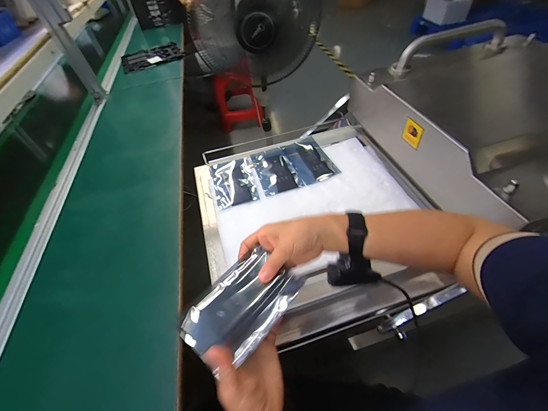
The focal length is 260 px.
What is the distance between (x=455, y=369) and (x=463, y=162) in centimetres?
38.8

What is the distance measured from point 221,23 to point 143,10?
0.42 metres

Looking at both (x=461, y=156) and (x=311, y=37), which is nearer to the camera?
(x=461, y=156)

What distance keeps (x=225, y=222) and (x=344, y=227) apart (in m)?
0.28

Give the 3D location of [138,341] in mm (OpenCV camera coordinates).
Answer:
(-272, 273, 525)

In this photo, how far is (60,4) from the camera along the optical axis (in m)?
0.77

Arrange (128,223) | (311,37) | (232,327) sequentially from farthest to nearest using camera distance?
1. (311,37)
2. (128,223)
3. (232,327)

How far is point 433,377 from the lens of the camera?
0.51 meters

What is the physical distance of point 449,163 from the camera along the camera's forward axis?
44.5cm

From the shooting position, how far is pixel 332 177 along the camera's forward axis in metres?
0.62

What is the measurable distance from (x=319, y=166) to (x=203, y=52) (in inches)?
54.96

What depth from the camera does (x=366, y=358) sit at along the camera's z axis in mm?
935

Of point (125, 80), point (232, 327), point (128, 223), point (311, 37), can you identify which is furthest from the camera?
point (125, 80)

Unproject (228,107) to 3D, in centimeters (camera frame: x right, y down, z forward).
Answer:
(-33.7, -72.4, 194.0)

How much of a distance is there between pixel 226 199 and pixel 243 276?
0.28 meters

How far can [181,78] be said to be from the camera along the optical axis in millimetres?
1046

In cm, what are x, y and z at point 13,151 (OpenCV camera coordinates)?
(-98.2, -20.5, 98.7)

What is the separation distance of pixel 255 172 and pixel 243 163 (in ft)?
0.14

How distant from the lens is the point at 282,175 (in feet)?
2.08

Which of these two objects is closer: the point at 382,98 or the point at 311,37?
the point at 382,98

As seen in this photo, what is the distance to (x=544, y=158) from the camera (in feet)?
1.44

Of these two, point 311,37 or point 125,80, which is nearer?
point 311,37

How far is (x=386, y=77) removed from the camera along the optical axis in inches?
25.92
